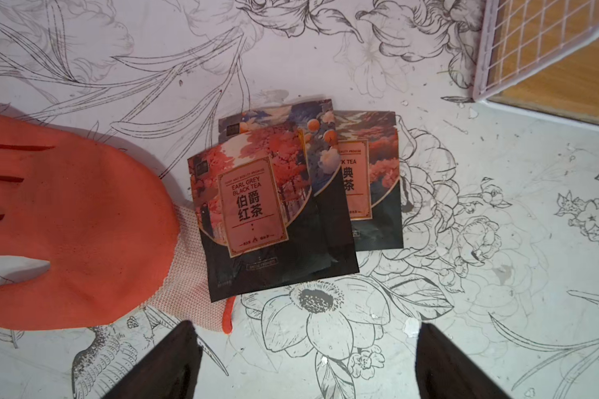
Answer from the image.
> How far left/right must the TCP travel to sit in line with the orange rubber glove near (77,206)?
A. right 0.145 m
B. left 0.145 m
B. left 0.145 m
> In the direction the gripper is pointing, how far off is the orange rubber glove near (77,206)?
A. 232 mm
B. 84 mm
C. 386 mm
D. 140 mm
B. 84 mm
